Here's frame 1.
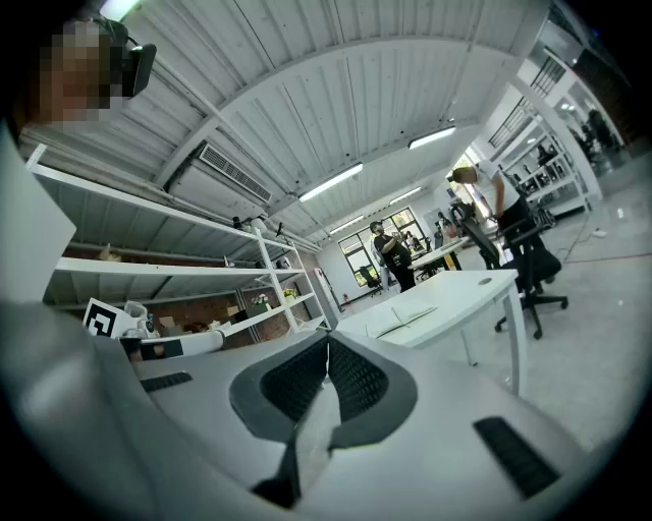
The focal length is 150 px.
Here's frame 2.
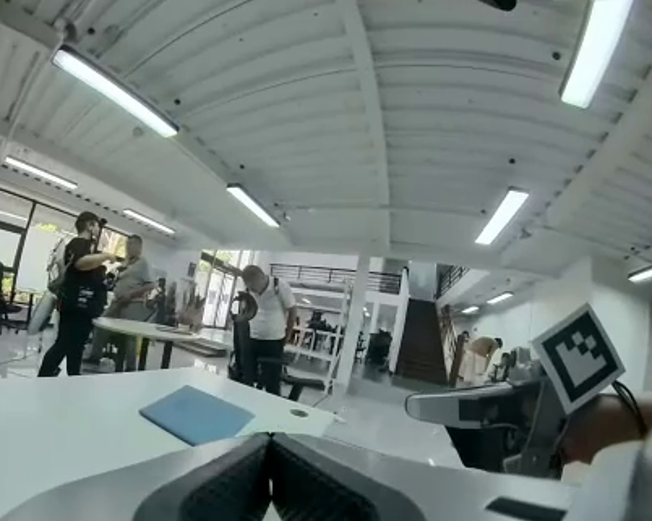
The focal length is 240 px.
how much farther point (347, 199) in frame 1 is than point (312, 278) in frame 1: 0.59 m
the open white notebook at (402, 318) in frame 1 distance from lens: 0.55 m
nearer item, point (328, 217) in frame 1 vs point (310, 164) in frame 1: point (310, 164) in frame 1
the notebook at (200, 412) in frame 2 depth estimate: 0.39 m
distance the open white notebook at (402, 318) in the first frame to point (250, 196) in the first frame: 2.42 m
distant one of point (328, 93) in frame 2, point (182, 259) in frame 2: point (182, 259) in frame 2
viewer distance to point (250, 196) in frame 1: 2.10 m
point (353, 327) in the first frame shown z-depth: 0.79 m
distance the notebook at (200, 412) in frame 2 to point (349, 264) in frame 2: 5.01 m
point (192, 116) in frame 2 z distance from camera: 2.15 m
